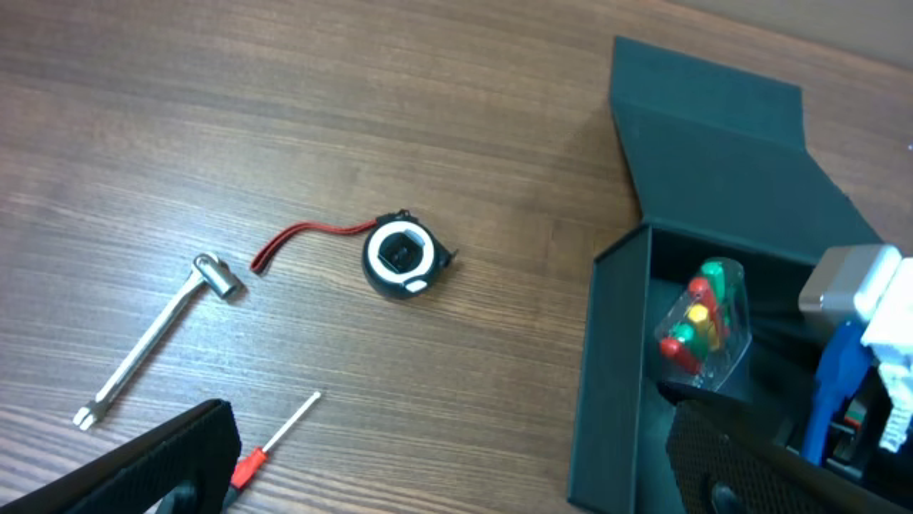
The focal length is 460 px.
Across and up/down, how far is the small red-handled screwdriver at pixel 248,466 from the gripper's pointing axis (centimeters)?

left by 12.9 cm, down by 17.0 cm

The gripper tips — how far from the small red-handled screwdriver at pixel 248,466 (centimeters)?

24.9 cm

